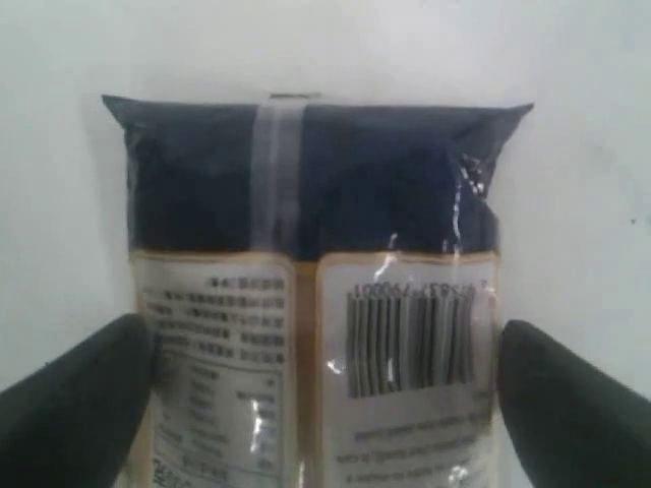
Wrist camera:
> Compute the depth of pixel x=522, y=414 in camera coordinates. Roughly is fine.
It's 9 centimeters away.
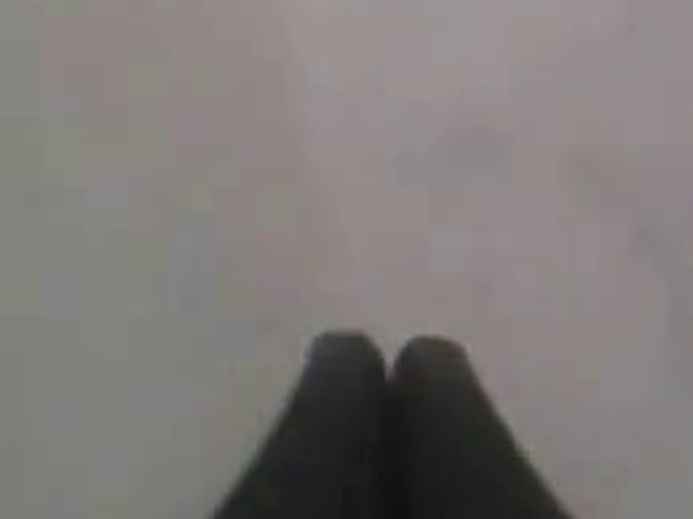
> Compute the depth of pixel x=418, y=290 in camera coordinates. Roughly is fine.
It's 28 centimeters away.
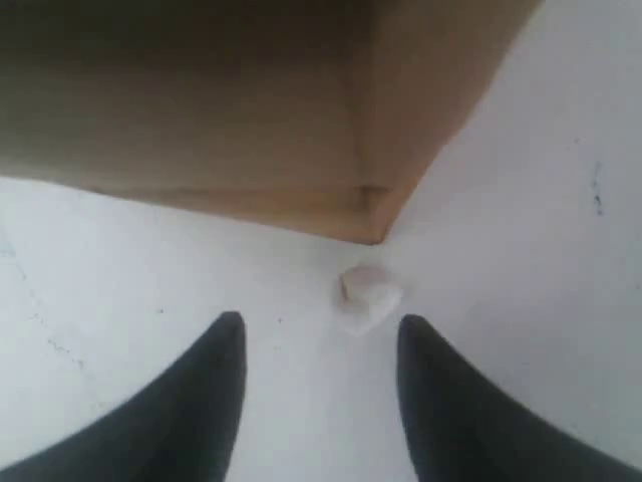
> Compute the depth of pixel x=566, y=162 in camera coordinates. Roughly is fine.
It's 15 centimeters away.
